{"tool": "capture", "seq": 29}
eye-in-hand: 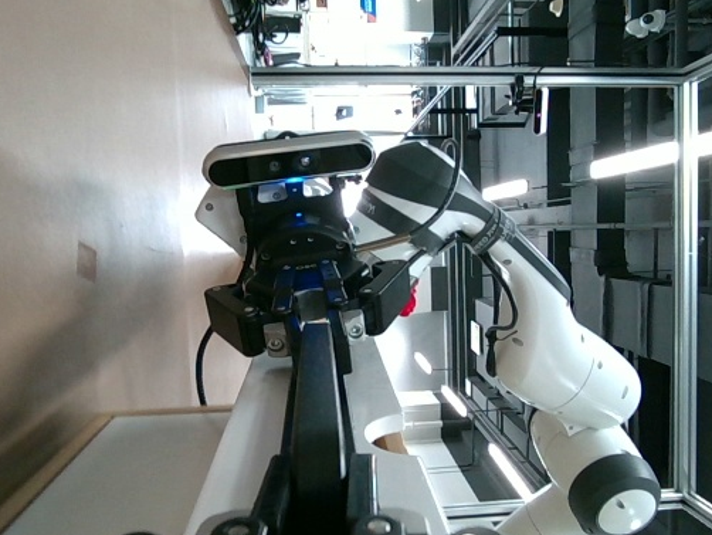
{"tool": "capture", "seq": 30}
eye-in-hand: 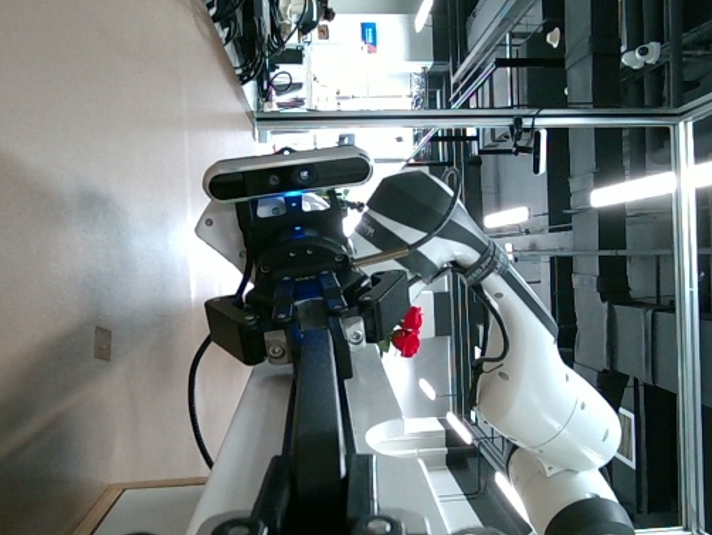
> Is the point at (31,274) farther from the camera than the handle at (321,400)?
yes
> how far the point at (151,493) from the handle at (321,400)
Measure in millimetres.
approx. 305 millimeters
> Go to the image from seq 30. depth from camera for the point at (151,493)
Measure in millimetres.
approx. 403 millimeters
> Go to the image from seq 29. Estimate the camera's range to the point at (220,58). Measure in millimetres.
approx. 995 millimeters
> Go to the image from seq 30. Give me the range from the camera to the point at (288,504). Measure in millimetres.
approx. 139 millimeters
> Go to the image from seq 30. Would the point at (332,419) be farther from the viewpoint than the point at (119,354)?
no
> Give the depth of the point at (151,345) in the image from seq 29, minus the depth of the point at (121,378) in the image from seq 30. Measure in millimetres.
93 millimeters
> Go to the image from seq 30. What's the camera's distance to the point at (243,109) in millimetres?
approx. 1281 millimeters
